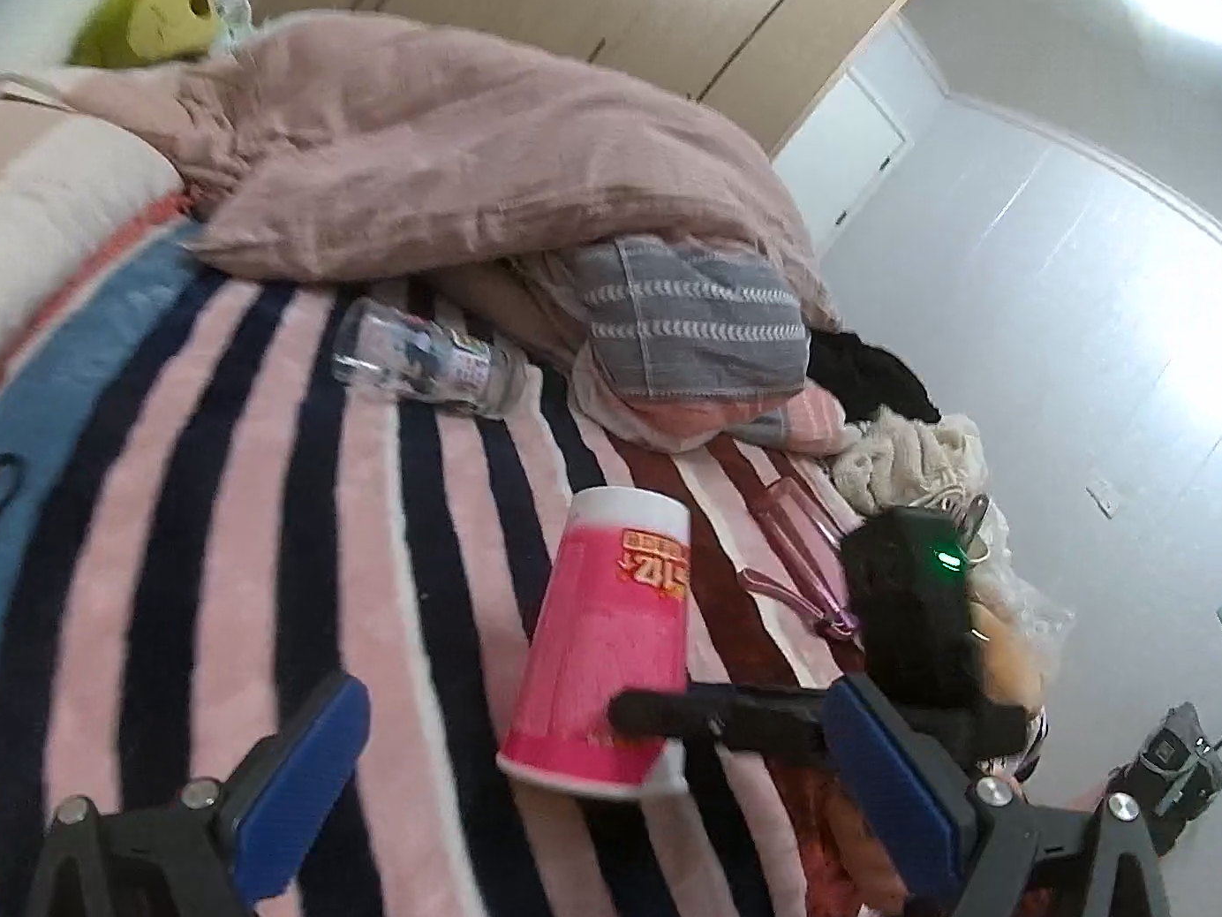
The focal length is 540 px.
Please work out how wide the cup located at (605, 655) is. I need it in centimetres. 6.6 centimetres
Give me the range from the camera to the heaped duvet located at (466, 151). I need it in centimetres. 43.6 centimetres
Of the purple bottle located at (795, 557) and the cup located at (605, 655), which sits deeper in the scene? The purple bottle
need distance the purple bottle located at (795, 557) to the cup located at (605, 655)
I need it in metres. 0.361 metres
